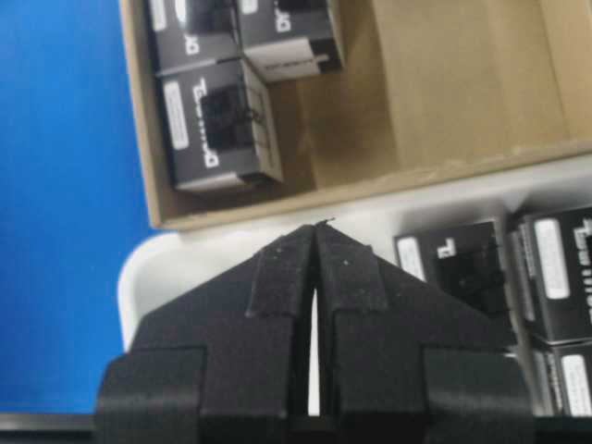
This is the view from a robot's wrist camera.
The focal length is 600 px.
Give me the depth of point (103, 218). Report lengths in cm. approximately 37.5 cm
Give me the depth of point (434, 157). Report lengths in cm. approximately 33.8 cm
Give me the depth of point (68, 235). Report lengths in cm. approximately 37.9 cm
Give me the depth of point (83, 403). Report lengths in cm. approximately 37.2 cm
Give me the depth of point (75, 354). Report lengths in cm. approximately 37.4 cm
